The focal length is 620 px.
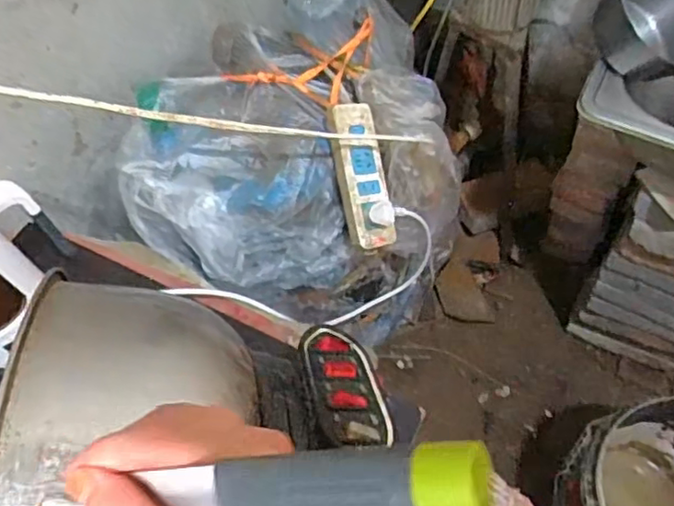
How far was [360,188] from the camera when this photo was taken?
75.9 centimetres

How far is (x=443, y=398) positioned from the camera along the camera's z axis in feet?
4.34

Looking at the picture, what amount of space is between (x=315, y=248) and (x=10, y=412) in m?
0.50

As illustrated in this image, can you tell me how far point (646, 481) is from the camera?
1198 millimetres

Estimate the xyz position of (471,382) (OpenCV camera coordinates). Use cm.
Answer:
(29.1, 28.0, 132.0)

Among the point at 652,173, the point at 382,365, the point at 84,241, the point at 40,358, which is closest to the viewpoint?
the point at 40,358

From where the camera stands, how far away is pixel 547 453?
4.030ft

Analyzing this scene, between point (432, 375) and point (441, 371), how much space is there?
0.074 ft

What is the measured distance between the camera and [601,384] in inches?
53.92

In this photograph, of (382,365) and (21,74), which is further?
(382,365)

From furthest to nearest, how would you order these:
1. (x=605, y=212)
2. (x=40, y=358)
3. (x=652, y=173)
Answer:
(x=605, y=212)
(x=652, y=173)
(x=40, y=358)

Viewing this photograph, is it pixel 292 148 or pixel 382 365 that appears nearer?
pixel 292 148

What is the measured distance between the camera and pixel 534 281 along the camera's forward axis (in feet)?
4.58

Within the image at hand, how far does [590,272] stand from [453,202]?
0.60 m

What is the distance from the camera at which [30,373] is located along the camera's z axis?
31.1 centimetres

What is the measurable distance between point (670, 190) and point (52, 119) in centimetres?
89.2

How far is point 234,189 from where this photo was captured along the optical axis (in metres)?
0.76

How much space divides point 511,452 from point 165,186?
93.2 cm

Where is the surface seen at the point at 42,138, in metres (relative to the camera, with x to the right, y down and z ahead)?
(-0.377, -0.147, 0.847)

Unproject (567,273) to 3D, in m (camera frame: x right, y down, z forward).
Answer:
(0.509, 0.045, 1.332)

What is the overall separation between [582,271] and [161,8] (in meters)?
0.94

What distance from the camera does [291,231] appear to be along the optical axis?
0.75 m
